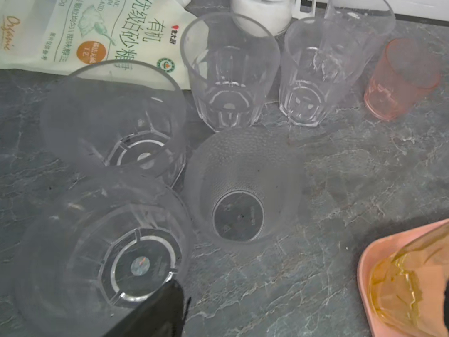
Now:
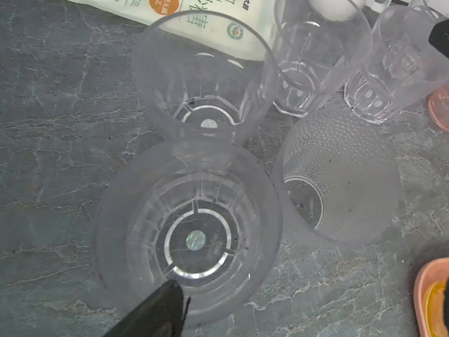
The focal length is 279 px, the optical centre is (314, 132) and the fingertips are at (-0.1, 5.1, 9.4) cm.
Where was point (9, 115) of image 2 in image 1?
out of view
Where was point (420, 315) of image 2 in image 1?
[363, 293]
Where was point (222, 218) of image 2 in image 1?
[165, 241]
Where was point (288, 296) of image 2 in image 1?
[236, 300]
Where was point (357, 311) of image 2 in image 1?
[304, 301]
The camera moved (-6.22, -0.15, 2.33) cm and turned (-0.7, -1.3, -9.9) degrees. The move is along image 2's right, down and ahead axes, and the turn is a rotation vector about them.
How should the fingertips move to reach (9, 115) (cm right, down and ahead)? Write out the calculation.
Same point in image 1: out of view, so can't triangulate
Depth by eye ≈ 20.0 cm
Right of the camera = (x − centre x) × depth / focal length = (9 − 314) × 20.0 / 279 = -21.9 cm
Down from the camera = (y − centre y) × depth / focal length = (115 − 132) × 20.0 / 279 = -1.2 cm
Offset = (right, down, depth) − fingertips = (-21.9, -1.2, 20.0) − (-0.1, 5.1, 9.4) = (-21.8, -6.3, 10.6) cm
Between the fingers? no
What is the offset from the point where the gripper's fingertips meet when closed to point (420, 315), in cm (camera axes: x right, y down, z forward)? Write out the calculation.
Same point in image 1: (363, 293)
Lens distortion: small
With the camera's turn undone = (363, 293) rotated by (0.7, 1.3, 9.9) degrees = (341, 296)
Disparity in x = 341 − 420 = -79 px
Pixels from centre = 341 − 314 = 27 px
Depth = (focal length × move right − pixels from centre × move ahead) / disparity = (279 × (-6.22) − 27 × 2.33) / (-79) = (-1735.38 − 62.91) / (-79) = -1798.29 / (-79) = 22.8 cm
Right of the camera ≈ 8.7 cm
Down from the camera ≈ 13.9 cm
Offset = (right, down, depth) − fingertips = (8.7, 13.9, 22.8) − (-0.1, 5.1, 9.4) = (8.8, 8.8, 13.4) cm
Between the fingers? no
